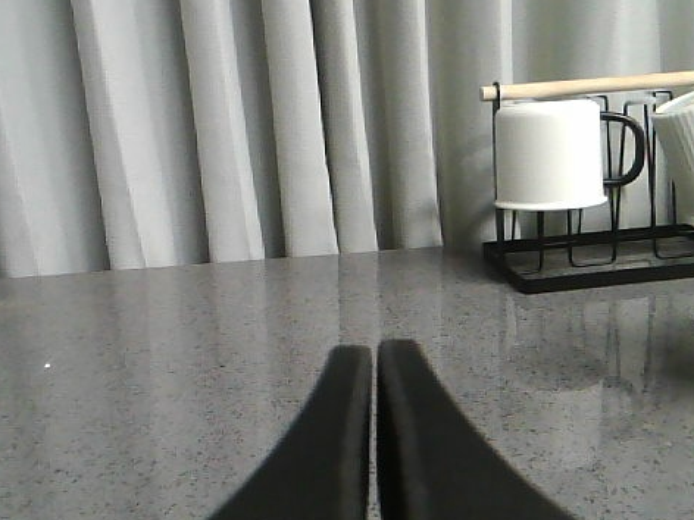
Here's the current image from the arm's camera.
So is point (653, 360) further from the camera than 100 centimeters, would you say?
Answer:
no
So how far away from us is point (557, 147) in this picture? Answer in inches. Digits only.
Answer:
22.6
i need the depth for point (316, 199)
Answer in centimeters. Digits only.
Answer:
77.3
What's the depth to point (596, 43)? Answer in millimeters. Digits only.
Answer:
720
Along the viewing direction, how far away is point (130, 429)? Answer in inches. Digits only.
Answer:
17.5
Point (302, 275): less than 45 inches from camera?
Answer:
yes
